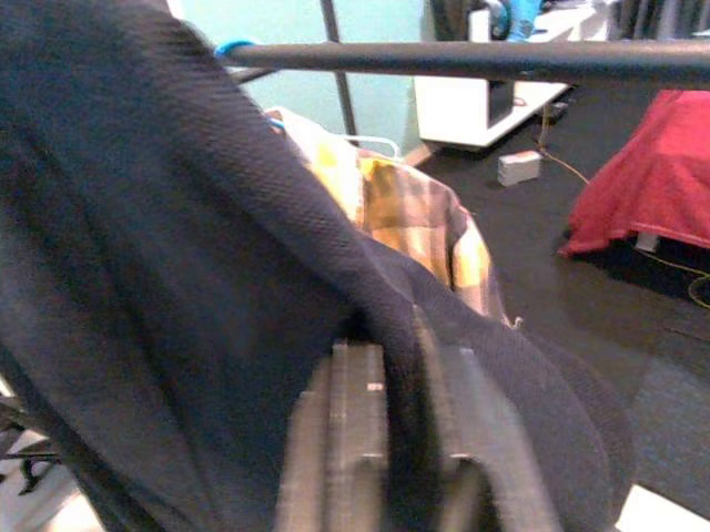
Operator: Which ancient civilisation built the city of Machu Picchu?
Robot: Machu Picchu was built by the Inca civilisation.
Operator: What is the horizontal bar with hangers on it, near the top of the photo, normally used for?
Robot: It is normally used for hanging up clothes.
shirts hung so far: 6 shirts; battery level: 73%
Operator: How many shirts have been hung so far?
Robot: 6 shirts
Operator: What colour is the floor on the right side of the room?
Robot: The floor there is dark grey.
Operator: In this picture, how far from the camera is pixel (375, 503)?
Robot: Close to 6.3 cm.
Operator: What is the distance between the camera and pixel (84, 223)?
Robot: The depth is 10.7 cm.
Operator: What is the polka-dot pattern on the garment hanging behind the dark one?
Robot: It isn't polka-dot; it's a plaid pattern.
